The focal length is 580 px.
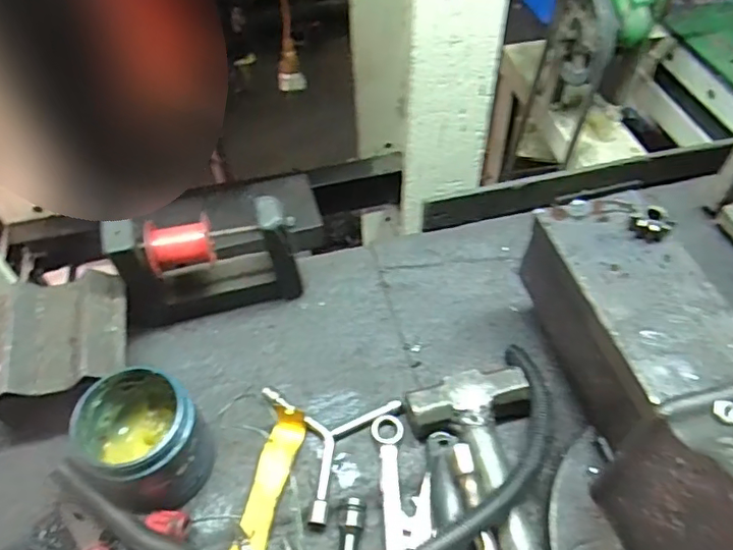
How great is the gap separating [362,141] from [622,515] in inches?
32.37

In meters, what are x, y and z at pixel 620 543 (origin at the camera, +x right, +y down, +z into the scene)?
(0.195, 0.206, 0.445)

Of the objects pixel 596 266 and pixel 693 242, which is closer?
pixel 596 266

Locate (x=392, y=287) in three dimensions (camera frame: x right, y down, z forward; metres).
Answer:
(0.029, 0.014, 0.652)

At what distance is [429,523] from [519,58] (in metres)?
0.89

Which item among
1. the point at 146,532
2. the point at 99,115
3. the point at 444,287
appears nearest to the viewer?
the point at 146,532

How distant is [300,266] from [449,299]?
0.564 ft

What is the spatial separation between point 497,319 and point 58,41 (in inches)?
30.53

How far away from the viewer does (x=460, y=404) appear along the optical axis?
518 mm

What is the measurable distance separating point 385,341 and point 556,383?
0.18 meters

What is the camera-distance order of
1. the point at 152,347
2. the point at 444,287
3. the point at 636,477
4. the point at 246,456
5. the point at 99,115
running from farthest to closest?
the point at 99,115 → the point at 444,287 → the point at 152,347 → the point at 246,456 → the point at 636,477

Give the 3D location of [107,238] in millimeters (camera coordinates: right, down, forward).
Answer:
(-228, -32, 510)

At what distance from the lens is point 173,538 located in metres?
0.46

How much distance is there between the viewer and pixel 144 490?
0.47 m

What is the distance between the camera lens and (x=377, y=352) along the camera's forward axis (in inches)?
23.82

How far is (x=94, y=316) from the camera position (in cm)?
52.5

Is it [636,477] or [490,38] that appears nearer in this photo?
[636,477]

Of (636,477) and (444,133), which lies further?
(444,133)

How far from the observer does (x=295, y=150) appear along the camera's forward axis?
7.668 feet

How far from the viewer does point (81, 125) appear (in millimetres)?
1033

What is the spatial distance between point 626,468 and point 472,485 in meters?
0.12

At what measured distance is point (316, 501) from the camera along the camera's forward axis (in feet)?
1.64

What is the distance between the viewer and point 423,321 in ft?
2.06
